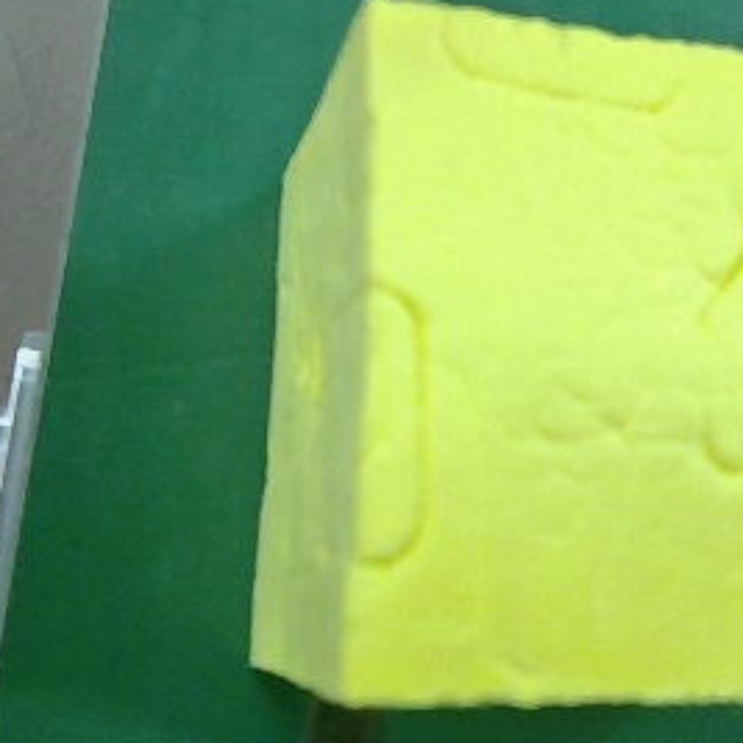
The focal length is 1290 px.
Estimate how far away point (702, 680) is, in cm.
11.3
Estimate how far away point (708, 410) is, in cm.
11.8
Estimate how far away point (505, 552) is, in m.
0.112
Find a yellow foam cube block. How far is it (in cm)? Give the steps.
Pixel: (610, 360)
Endpoints: (606, 34), (606, 702)
Size in pixels = 702 - 34 = 668 px
Actual size ≈ 6.1 cm
Depth = focal length · actual size / size in pixels = 1290 · 6.1 / 668 = 11.8 cm
